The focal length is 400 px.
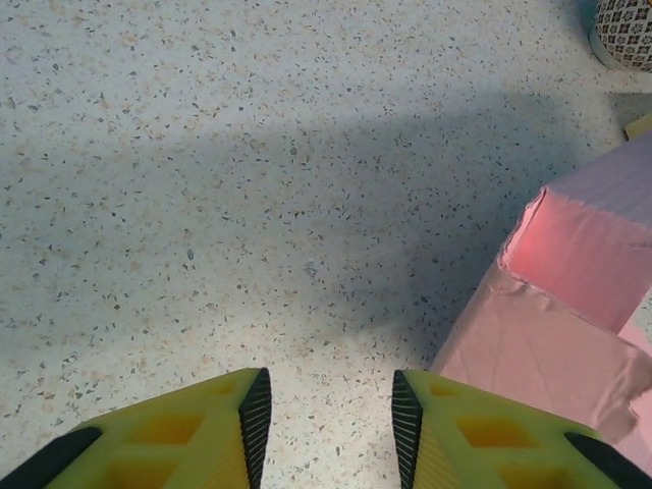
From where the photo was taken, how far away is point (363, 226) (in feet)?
0.781

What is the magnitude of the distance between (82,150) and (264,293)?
0.383ft

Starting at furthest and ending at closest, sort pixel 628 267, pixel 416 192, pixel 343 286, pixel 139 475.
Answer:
pixel 416 192
pixel 343 286
pixel 628 267
pixel 139 475

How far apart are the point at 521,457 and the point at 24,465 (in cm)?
6.9

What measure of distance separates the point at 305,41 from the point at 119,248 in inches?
6.85

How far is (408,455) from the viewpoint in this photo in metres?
0.079

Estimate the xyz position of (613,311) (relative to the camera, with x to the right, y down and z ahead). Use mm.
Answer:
(80, 19, 109)

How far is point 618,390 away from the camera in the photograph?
10.6 centimetres

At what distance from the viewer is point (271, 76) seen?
244mm

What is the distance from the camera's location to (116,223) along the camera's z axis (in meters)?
0.194

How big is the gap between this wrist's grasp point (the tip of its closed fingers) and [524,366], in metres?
0.067

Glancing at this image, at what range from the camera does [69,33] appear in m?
0.210

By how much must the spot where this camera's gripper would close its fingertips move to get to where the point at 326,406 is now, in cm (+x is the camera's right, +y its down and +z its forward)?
(-0.1, 5.0, 11.1)

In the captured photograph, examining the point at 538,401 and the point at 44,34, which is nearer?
the point at 538,401

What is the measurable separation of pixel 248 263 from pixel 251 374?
13.0 centimetres

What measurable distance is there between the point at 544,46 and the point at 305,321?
32.0 centimetres

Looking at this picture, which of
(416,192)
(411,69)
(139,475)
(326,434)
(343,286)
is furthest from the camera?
(411,69)

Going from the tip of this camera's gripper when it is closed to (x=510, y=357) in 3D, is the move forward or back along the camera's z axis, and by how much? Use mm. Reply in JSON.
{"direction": "forward", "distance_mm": 31}

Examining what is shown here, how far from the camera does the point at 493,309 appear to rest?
0.123 m

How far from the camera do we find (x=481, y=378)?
13.3 centimetres

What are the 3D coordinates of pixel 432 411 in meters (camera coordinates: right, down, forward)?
(0.019, 0.029, 0.069)

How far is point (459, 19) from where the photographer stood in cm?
31.4

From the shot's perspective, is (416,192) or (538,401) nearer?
(538,401)

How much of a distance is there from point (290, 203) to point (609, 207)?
0.503 ft

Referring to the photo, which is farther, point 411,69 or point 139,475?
point 411,69

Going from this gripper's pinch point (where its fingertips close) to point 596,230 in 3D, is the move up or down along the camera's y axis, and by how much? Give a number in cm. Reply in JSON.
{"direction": "up", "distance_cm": 3.8}

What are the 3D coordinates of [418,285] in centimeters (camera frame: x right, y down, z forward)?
(5.6, 2.5, 24.0)
